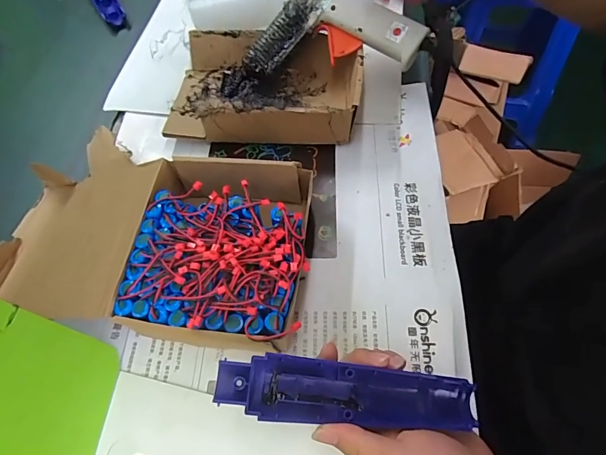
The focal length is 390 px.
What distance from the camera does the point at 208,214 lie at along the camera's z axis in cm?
34.1

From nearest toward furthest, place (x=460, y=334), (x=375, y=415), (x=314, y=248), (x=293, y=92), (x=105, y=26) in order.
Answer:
(x=375, y=415)
(x=460, y=334)
(x=314, y=248)
(x=293, y=92)
(x=105, y=26)

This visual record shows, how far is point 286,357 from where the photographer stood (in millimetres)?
259

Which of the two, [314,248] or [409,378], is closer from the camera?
[409,378]

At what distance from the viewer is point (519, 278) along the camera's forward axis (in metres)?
0.400

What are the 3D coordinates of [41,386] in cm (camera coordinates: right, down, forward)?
(-40.9, 24.9, 61.4)

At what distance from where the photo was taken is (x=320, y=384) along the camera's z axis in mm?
266

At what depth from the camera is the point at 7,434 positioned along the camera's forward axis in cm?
56.8

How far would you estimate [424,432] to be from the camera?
246 millimetres

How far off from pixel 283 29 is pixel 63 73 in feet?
1.059

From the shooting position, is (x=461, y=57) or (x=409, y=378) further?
(x=461, y=57)

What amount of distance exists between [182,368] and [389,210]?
239 millimetres

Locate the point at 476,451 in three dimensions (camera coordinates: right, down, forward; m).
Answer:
(0.110, 0.142, 0.249)

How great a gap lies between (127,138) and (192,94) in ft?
0.307

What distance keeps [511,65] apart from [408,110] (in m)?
0.432

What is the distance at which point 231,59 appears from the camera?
1.637 ft

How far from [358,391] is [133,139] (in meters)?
0.368

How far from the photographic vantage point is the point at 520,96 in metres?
1.146

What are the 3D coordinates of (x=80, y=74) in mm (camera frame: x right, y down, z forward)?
(-309, -212, 544)

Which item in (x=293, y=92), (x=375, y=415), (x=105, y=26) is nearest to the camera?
(x=375, y=415)

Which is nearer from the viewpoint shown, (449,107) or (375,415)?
(375,415)

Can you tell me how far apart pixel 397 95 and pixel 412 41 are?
7.4 centimetres

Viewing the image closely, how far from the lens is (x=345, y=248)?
376 mm
